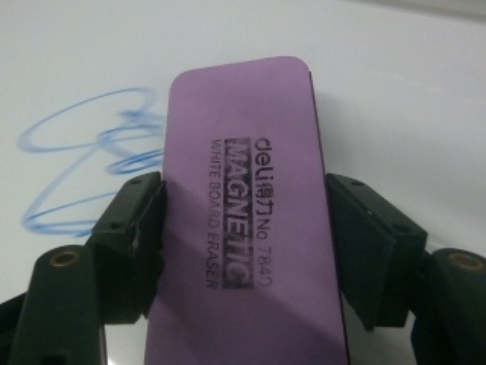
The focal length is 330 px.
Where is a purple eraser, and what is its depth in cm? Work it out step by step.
Location: (246, 307)
Endpoints: (167, 211), (327, 211)
Size in pixels = 327 - 167 = 160 px
True size ≈ 4.1 cm
Distance from the camera = focal length * true size / size in pixels = 330 * 4.1 / 160 = 8.5 cm
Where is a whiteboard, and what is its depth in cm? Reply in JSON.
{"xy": [18, 98], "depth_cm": 18.1}
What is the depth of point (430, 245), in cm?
10.8
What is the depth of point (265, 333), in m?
0.075
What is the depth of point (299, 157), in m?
0.088
